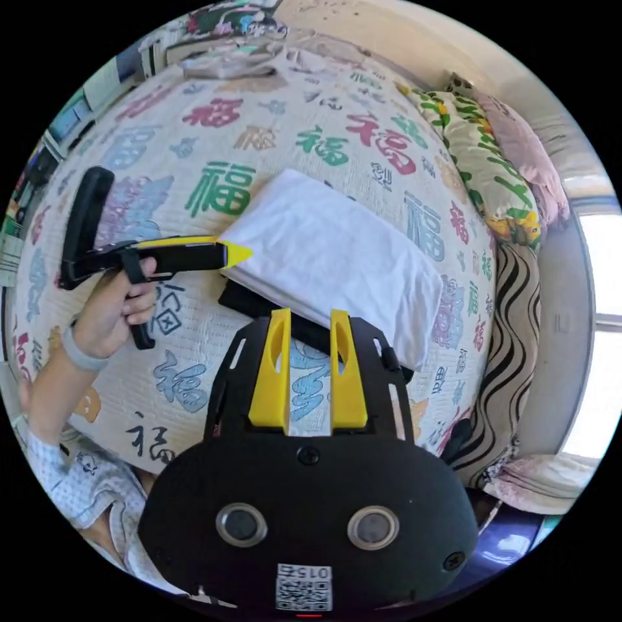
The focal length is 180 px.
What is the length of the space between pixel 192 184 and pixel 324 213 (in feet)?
0.750

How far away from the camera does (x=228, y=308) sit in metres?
0.248

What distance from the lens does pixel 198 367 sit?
23.5 centimetres

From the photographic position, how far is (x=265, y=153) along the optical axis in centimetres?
24.8

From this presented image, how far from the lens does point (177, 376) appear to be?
22.5cm

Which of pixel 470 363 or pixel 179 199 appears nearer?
pixel 179 199

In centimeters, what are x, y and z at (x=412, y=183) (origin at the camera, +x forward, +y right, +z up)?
(35.8, 26.7, 34.0)

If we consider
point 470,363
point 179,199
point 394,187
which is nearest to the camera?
point 179,199

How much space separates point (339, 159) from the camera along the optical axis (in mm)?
288

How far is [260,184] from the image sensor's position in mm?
251

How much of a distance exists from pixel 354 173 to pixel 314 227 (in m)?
0.188

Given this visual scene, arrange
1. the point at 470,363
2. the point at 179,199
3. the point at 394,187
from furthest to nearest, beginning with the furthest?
1. the point at 470,363
2. the point at 394,187
3. the point at 179,199

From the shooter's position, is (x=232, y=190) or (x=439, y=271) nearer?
(x=232, y=190)

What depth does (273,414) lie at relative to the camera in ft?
0.197

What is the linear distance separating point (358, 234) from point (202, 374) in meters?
0.321

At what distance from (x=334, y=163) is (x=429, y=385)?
0.541 m

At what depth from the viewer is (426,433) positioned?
39.6 centimetres

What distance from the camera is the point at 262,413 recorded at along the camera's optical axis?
0.061m

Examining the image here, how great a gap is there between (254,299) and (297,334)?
0.253 ft

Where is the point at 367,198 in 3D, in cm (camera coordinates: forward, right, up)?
(30.6, 11.4, 22.7)

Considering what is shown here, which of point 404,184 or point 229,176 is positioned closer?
point 229,176

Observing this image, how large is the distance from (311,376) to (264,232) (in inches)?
8.96

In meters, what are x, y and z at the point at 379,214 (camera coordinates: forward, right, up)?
(0.315, 0.138, 0.198)
